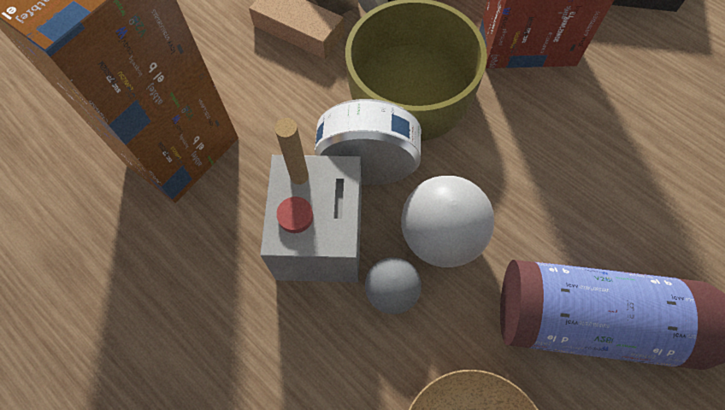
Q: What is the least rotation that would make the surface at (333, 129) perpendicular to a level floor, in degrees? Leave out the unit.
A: 52
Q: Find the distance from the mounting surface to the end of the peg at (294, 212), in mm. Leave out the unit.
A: 7
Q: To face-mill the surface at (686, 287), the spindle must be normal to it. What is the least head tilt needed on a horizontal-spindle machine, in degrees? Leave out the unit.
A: 52
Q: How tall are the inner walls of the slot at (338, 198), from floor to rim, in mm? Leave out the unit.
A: 8
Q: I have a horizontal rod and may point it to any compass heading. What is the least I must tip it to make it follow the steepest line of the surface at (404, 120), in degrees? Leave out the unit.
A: 41
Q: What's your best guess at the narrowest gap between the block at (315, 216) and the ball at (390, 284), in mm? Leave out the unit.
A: 7
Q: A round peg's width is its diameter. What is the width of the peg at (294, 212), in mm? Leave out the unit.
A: 25
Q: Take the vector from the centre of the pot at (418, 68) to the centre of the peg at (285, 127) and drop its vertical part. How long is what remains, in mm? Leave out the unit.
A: 154
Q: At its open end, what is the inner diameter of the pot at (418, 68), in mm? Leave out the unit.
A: 111
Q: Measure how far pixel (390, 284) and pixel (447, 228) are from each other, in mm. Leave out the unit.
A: 57
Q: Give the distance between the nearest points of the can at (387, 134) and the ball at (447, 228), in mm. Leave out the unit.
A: 16
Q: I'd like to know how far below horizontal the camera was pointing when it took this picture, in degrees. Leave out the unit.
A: 66
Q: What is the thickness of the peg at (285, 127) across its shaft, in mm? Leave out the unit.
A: 14
